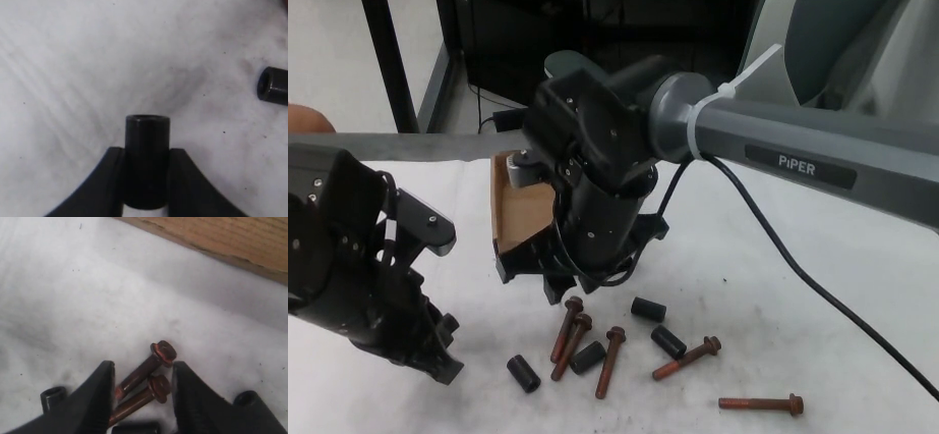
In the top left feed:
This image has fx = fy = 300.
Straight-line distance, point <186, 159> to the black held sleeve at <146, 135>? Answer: 1.6 cm
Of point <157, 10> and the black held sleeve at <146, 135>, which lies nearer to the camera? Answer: the black held sleeve at <146, 135>
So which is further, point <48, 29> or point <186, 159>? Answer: point <48, 29>
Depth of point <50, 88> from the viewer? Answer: 15.5 cm
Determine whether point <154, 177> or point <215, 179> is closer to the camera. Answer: point <154, 177>
